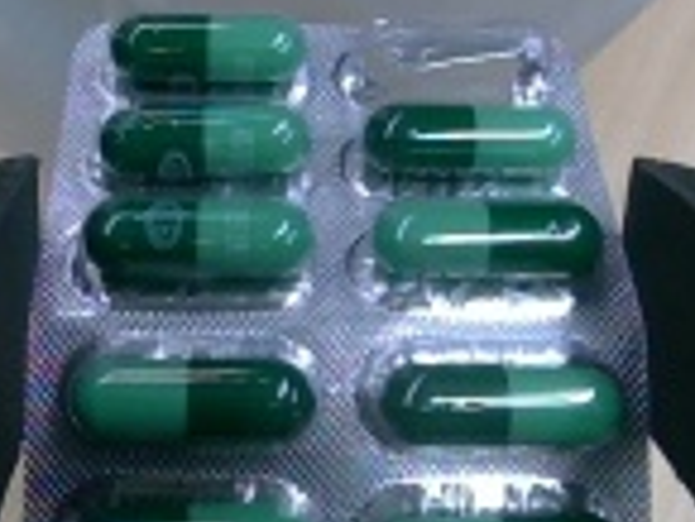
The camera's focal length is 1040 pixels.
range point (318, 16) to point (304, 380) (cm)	11.3
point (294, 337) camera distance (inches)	3.4
